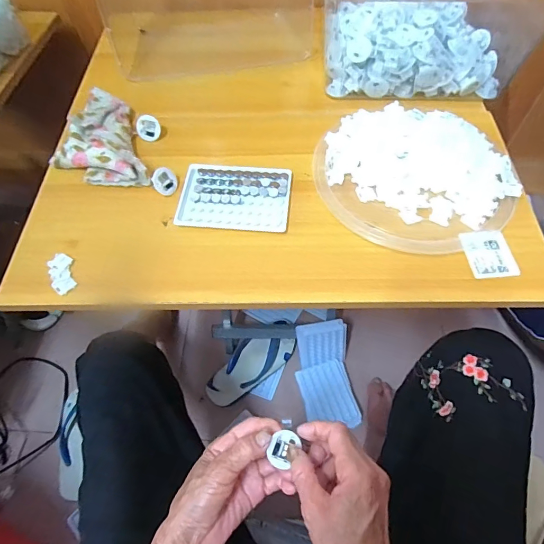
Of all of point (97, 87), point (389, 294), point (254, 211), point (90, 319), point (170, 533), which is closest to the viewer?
point (170, 533)

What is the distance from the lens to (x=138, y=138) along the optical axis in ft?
1.703

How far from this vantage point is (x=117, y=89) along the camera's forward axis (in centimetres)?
58.4

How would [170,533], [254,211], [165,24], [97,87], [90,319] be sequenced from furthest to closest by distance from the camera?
[90,319] → [165,24] → [97,87] → [254,211] → [170,533]

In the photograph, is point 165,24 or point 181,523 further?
point 165,24

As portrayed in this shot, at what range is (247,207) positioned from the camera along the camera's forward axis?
461 millimetres

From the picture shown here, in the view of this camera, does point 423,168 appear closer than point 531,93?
Yes

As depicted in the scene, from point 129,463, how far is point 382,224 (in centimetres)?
39.0

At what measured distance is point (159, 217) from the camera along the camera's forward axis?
46.3 cm

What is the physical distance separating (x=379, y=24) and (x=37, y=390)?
898mm

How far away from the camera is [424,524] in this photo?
1.249ft

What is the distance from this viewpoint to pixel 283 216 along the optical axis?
0.455 m

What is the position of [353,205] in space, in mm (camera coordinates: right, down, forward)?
(95, -78, 457)

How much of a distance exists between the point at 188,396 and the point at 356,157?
0.612 m

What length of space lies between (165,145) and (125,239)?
0.553 feet

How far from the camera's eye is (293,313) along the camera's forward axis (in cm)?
92.8

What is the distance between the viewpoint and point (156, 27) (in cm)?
63.0

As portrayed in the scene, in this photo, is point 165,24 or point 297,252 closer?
point 297,252

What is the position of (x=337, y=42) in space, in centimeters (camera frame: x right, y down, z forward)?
(8.8, -30.9, 52.7)

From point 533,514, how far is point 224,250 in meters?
0.503

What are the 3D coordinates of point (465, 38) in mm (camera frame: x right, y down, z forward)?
(274, -330, 552)

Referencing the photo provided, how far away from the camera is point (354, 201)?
0.460 meters

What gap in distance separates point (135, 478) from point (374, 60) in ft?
1.922
